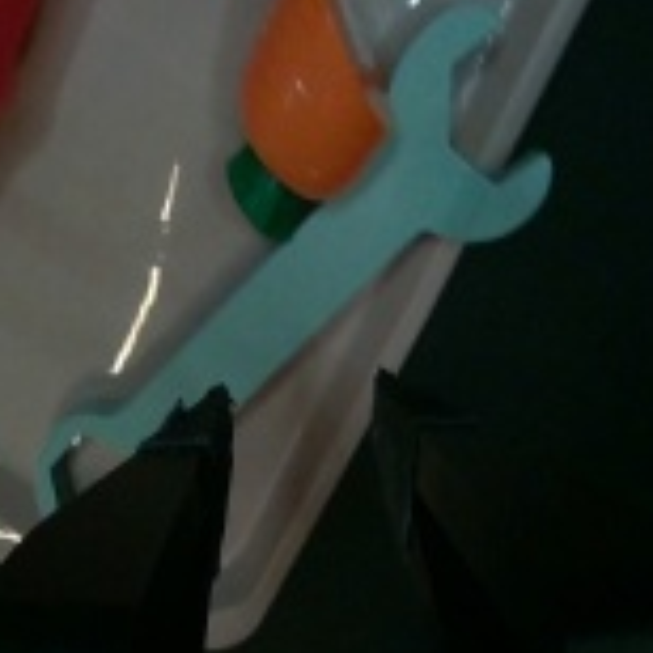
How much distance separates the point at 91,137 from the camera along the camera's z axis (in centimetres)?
16.8

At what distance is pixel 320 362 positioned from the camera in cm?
20.0

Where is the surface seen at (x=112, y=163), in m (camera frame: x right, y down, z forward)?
(-0.056, -0.032, 0.171)

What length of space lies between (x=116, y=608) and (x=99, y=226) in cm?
11.8

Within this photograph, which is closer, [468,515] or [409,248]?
[468,515]

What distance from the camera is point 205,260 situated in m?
0.18

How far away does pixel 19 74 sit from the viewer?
16.1 cm

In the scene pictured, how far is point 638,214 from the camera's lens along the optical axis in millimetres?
199

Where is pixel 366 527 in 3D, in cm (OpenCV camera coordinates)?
(1.3, 5.0, 22.1)

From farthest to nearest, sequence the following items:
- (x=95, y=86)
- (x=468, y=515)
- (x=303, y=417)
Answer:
(x=303, y=417), (x=95, y=86), (x=468, y=515)

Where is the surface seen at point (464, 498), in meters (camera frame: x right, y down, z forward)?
(0.020, 0.019, 0.097)

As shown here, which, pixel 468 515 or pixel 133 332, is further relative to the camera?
pixel 133 332

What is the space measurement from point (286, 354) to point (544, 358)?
0.08 metres

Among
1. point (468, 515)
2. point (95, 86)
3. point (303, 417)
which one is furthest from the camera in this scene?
point (303, 417)

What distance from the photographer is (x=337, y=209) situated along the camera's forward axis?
0.17 metres

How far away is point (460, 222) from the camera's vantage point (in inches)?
6.87

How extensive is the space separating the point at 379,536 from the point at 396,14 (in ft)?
0.40

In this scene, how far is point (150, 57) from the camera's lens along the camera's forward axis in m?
0.17

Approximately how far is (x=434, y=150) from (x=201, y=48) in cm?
6.2

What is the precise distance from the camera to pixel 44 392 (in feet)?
0.61

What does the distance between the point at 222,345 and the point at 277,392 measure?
2.7cm

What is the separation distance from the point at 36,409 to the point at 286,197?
0.296 ft

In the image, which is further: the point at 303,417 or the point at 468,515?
the point at 303,417
